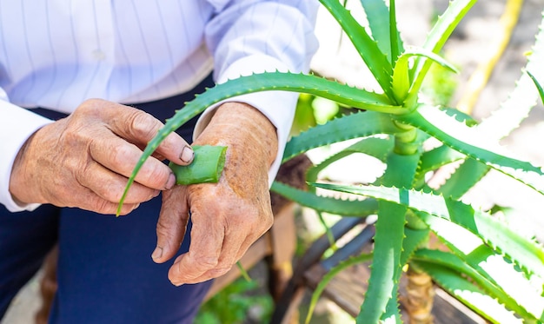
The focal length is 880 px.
For my lab report, what is the width of the cut aloe vera piece? Use a full sentence. The breadth of the cut aloe vera piece is about 3.3 cm.
Guess how far the aloe vera leaf at pixel (252, 88) is from the lens. Use a full sentence. Along the camera's viewing axis, the aloe vera leaf at pixel (252, 88) is 68.4 cm out.
